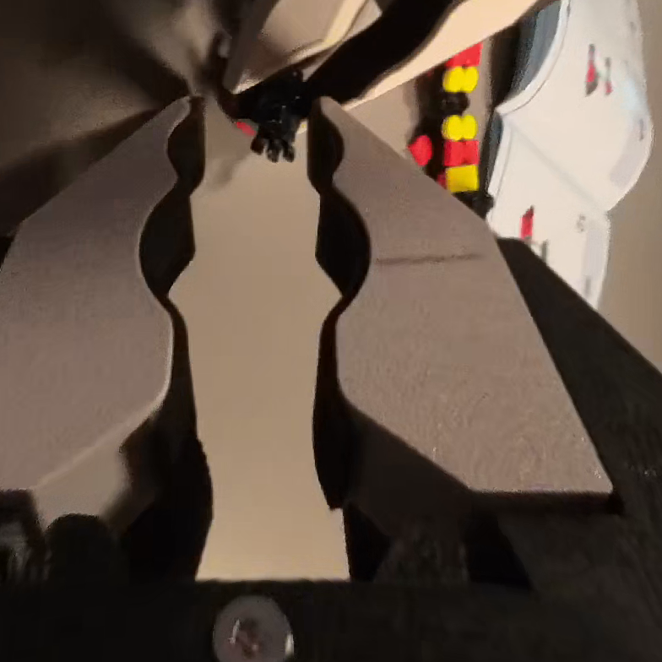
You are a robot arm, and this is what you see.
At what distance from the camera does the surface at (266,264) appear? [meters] roughly 0.169 meters
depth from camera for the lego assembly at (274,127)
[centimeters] roughly 14.5 centimeters
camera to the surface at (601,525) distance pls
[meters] roughly 0.070 meters
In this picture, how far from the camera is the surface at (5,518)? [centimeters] roughly 6.5 centimeters
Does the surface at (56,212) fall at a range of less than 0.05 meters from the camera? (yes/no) no
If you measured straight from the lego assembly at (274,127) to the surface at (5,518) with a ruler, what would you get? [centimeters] roughly 10.3 centimeters
